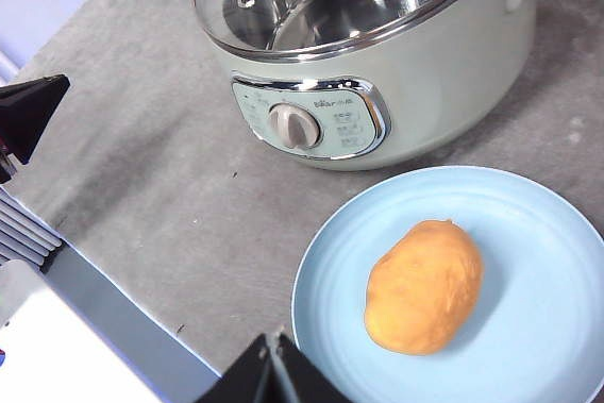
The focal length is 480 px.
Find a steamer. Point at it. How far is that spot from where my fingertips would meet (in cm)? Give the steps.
Where the fingertips would meet: at (271, 346), depth ≈ 13.4 cm
Steamer: at (434, 74), depth ≈ 30.8 cm
Ahead = object depth - fingertip depth = 30.8 - 13.4 = 17.4 cm
Right of the fingertips ≈ 10.4 cm
Down from the fingertips ≈ -14.0 cm
Straight-line distance = sqrt(ahead^2 + right^2 + down^2) = sqrt(17.4^2 + 10.4^2 + (-14.0)^2) = 24.6 cm
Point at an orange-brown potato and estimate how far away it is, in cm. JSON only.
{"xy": [424, 286], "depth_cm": 28.2}
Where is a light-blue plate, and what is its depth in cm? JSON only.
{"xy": [551, 351], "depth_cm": 29.1}
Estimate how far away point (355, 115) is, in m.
0.320
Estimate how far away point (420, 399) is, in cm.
30.6
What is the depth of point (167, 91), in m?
0.570
